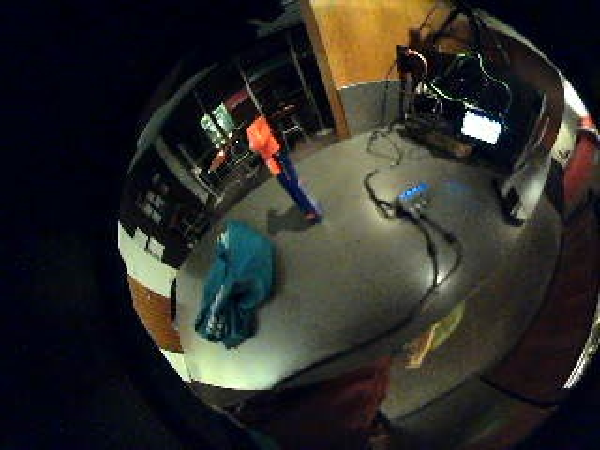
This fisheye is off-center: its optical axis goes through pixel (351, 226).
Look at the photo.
Of pixel x=357, y=312 and pixel x=246, y=250, nearest the camera position is pixel x=357, y=312.
Comparing pixel x=419, y=246 with pixel x=312, y=218, the nearer to the camera is pixel x=419, y=246.
Weighing pixel x=300, y=237 against pixel x=293, y=184 for camera distance, the nearer is pixel x=293, y=184.
The z-distance from the camera to pixel x=441, y=235 is 29.3 centimetres.
